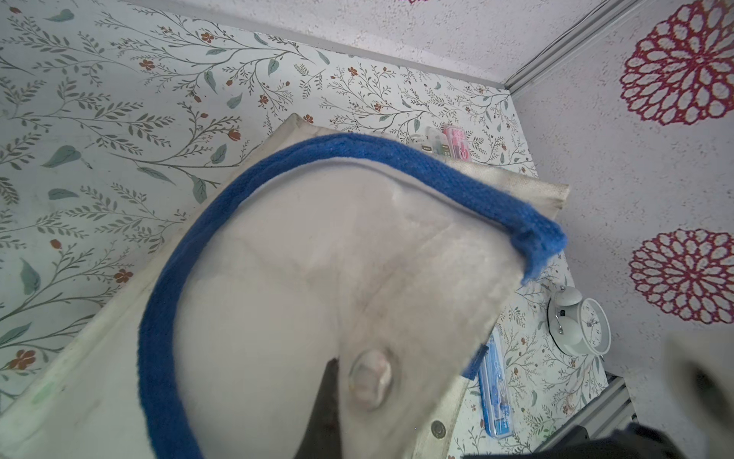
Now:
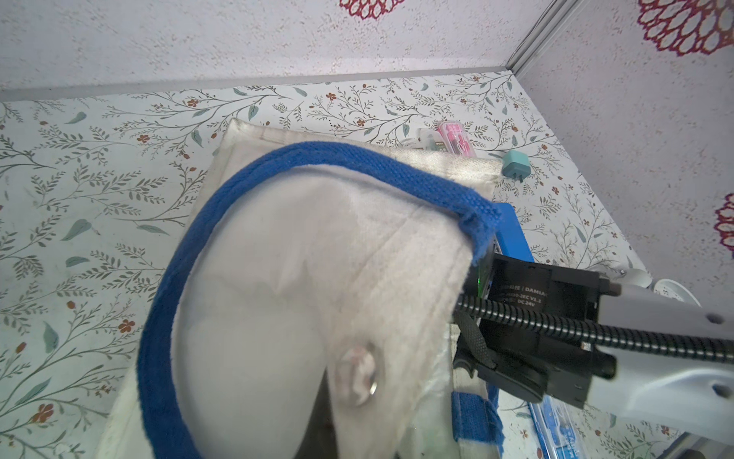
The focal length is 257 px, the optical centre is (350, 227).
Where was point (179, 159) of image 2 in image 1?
[188, 100]
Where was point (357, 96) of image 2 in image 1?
[377, 78]
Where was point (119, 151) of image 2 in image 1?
[116, 72]
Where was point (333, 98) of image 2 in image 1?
[354, 73]
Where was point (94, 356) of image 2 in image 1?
[85, 304]
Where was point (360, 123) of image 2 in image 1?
[377, 107]
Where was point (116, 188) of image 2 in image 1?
[112, 117]
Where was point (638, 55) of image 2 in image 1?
[612, 109]
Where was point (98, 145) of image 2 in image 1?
[90, 59]
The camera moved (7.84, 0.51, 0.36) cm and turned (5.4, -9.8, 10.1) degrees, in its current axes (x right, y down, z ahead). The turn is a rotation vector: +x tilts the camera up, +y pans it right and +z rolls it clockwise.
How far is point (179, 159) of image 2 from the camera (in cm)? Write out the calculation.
Match in image 1: (188, 100)
Lens distortion: small, but non-square pixels can throw off triangulation
Depth ~ 36.9 cm
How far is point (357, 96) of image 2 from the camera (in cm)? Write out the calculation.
Match in image 1: (377, 78)
Lens distortion: small, but non-square pixels can throw off triangulation
Depth ~ 49.0 cm
